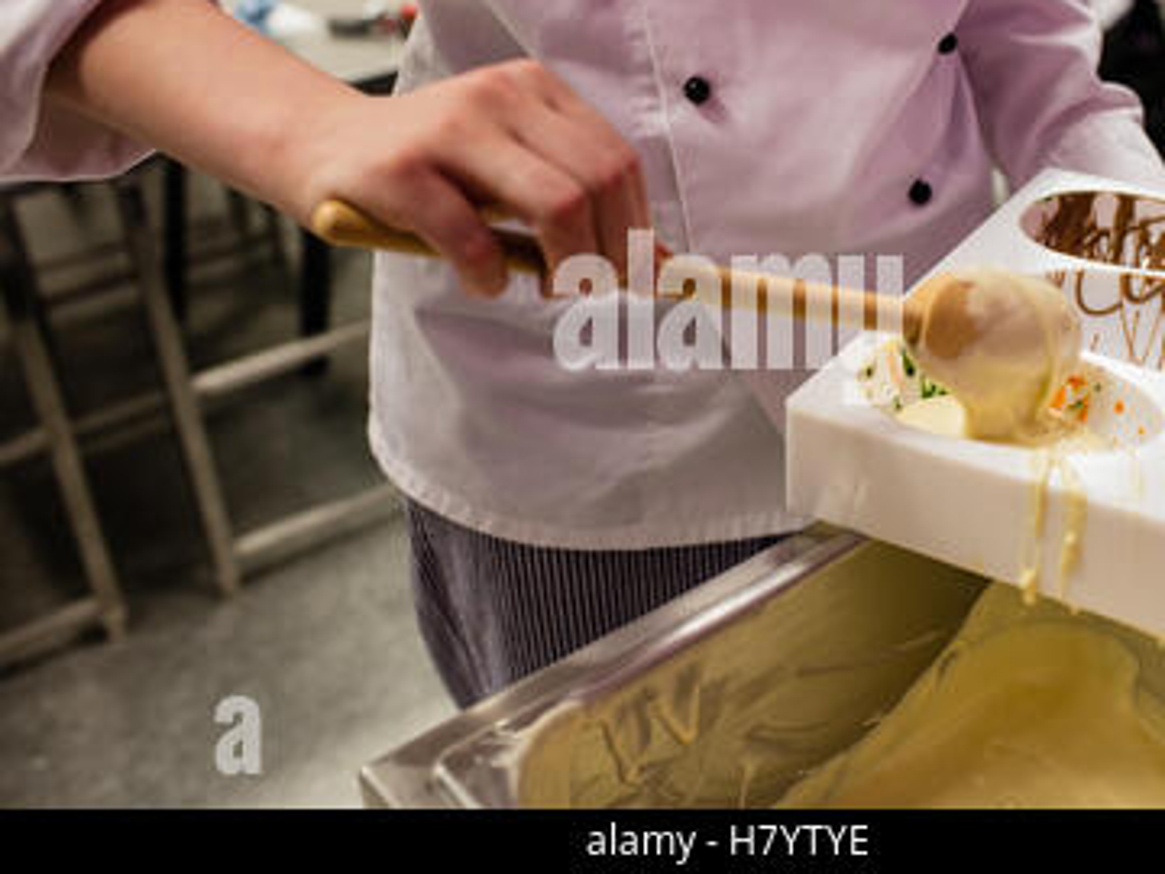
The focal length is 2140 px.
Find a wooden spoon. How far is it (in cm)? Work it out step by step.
Pixel: (729, 280)
Edges: (315, 221), (917, 318)
Apparent size = sqrt((917 - 315)^2 + (318 - 221)^2) = 610 px
Real size ≈ 20.8 cm
Depth = focal length * real size / apparent size = 2140 * 20.8 / 610 = 73.0 cm
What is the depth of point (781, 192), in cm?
88.0
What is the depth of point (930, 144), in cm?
94.1
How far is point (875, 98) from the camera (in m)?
0.881
